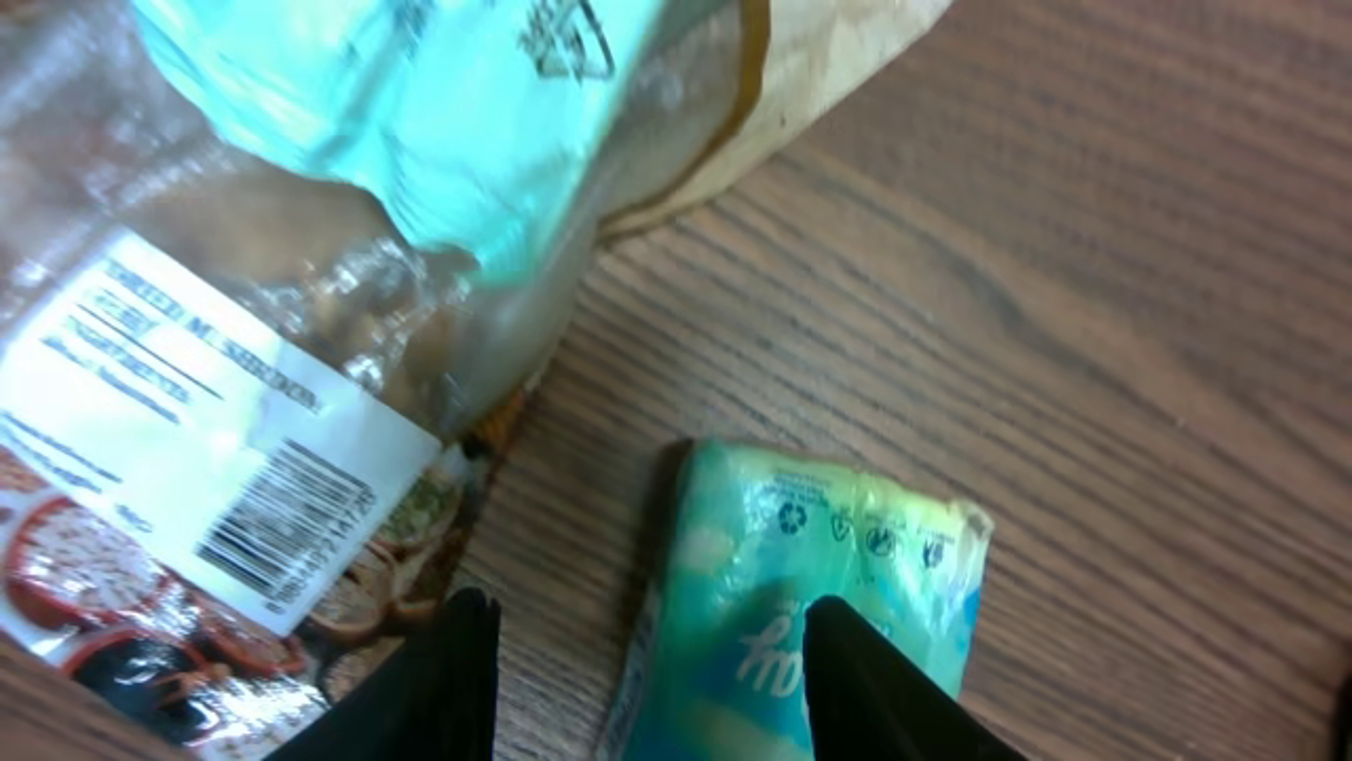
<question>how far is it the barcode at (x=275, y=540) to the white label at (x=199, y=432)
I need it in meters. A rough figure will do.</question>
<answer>About 0.02 meters apart.</answer>
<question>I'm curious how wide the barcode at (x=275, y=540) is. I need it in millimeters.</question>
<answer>Just about 15 millimeters.</answer>
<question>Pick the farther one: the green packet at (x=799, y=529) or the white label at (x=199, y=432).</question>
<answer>the green packet</answer>
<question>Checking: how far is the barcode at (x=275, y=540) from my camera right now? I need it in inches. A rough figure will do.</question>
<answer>Estimated at 4 inches.</answer>
